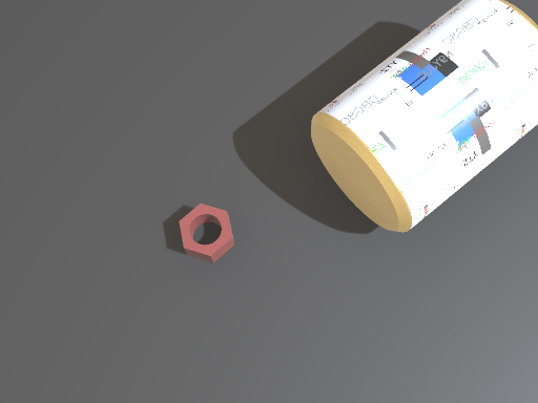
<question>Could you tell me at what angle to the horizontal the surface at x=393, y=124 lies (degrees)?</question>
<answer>2</answer>
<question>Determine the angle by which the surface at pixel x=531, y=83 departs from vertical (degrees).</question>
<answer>47</answer>
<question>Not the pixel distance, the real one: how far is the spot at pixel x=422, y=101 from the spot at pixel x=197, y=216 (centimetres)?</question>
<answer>13.2</answer>
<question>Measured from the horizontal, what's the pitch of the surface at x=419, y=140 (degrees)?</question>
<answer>22</answer>
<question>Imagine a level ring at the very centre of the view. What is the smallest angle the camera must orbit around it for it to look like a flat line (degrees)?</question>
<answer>70</answer>
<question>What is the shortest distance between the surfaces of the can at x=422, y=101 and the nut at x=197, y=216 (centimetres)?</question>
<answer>5.6</answer>
